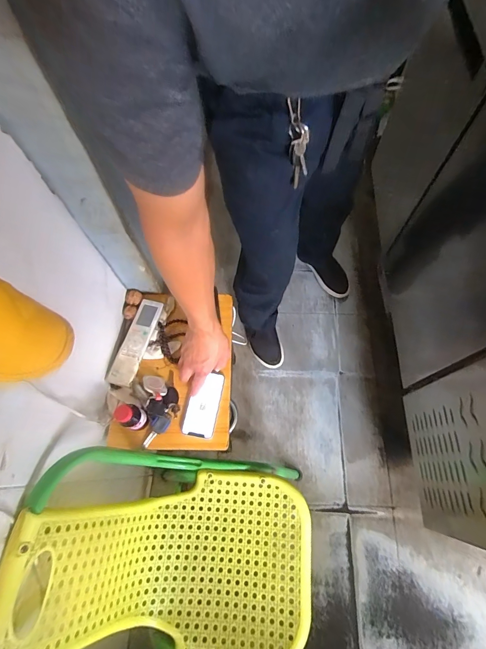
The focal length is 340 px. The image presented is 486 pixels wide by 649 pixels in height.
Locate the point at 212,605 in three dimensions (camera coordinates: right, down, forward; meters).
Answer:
(-0.058, 0.534, 0.655)

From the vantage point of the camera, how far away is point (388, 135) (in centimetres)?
113.4

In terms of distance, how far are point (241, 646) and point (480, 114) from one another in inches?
41.88

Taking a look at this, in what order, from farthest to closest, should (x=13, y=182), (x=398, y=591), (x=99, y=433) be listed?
(x=398, y=591) > (x=99, y=433) > (x=13, y=182)

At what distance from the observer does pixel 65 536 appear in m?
0.494

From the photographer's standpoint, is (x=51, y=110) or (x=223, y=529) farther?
(x=223, y=529)

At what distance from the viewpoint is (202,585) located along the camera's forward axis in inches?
26.34

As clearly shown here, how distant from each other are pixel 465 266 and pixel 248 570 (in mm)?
1005

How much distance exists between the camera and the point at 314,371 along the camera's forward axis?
114.5 cm

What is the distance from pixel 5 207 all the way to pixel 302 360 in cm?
93.3

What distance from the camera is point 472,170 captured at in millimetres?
623

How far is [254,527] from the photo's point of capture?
2.289ft

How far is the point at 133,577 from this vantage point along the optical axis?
62.4 centimetres

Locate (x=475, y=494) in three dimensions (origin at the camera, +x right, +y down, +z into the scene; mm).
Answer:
(434, 316, 625)

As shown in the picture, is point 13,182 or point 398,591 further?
point 398,591

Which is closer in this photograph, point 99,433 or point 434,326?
point 99,433

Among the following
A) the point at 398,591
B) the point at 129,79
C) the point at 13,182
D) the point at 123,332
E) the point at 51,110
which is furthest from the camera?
the point at 398,591

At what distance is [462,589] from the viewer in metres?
0.903

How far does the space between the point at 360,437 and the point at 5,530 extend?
0.921 metres

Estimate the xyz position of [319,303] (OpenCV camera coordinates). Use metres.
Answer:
(0.285, -0.078, 1.248)

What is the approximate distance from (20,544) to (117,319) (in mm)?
423

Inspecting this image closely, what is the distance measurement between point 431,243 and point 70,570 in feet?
4.099

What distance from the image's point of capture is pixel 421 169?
1.061 m
